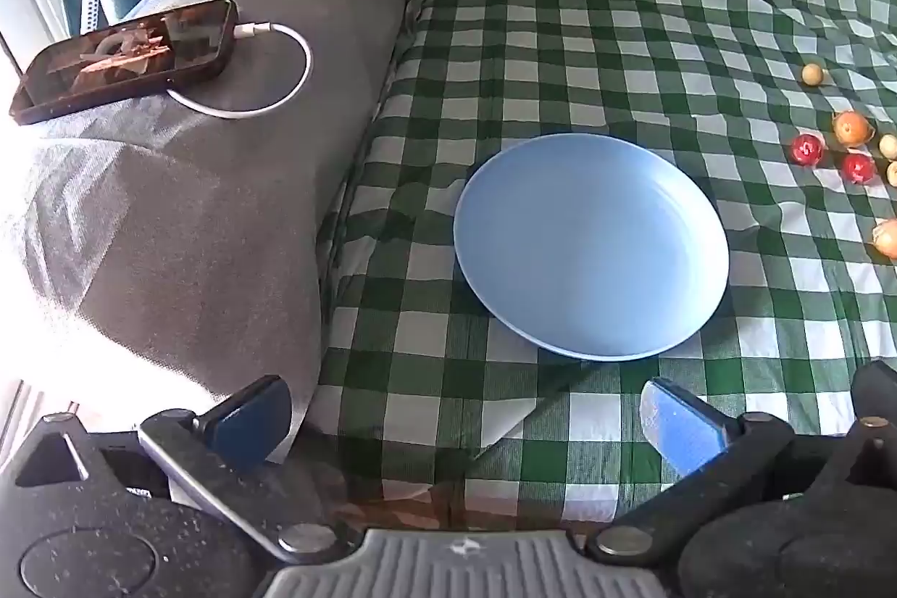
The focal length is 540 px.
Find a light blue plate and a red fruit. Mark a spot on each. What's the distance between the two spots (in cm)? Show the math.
Light blue plate: pixel (587, 243), depth ≈ 38.4 cm
Red fruit: pixel (804, 148), depth ≈ 42.6 cm
Difference in the image plane ≈ 24.4 cm
Depth difference = 42.6 - 38.4 = 4.2 cm
Straight-line distance = √(difference in the image plane² + depth difference²) = √(24.4² + 4.2²) = 24.8 cm
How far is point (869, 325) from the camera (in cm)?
33.6
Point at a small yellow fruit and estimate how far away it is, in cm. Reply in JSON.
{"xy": [889, 145], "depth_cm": 43.4}
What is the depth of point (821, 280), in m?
0.363
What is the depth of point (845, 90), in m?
0.502
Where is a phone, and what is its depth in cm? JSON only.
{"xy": [180, 46], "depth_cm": 27.1}
